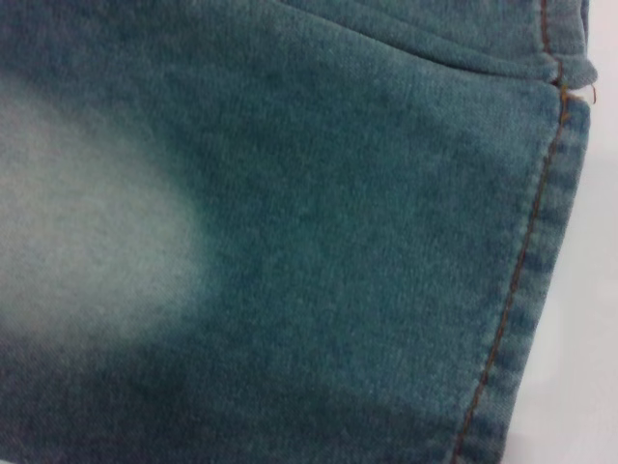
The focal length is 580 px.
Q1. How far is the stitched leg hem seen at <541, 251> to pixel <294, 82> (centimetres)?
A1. 11.6

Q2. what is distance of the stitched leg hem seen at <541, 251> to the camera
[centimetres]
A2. 22.3

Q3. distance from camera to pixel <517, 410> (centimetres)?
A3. 21.1

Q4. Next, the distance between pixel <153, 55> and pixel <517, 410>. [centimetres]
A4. 19.3

